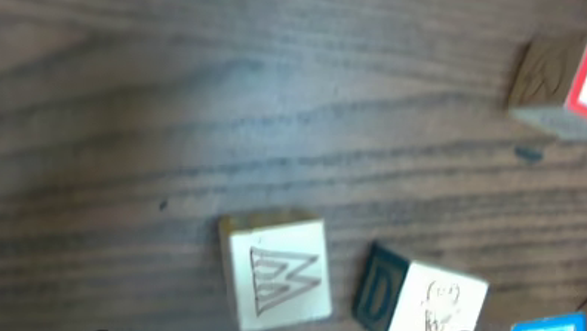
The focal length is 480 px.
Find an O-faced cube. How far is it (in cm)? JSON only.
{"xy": [417, 305], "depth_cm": 15.4}
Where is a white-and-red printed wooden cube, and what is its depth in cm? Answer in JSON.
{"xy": [581, 91], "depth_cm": 15.7}
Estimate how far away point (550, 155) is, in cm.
19.3
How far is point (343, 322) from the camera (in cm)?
18.2
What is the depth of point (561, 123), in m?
0.175
